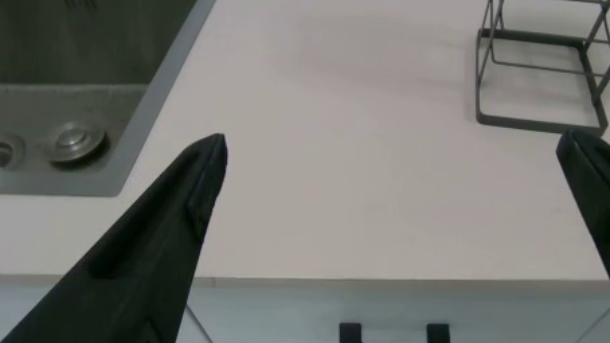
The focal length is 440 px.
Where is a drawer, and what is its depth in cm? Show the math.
Position in the image: (519, 322)
Edge pixels: (200, 323), (590, 327)
Apparent span = √((590 − 200)² + (327 − 323)²) = 390 px
True span ≈ 36.1 cm
Distance from the camera = focal length × true span ÷ apparent span = 440 × 36.1 ÷ 390 = 40.7 cm
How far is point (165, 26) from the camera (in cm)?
64.0
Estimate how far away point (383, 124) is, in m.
0.416
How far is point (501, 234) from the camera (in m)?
0.338
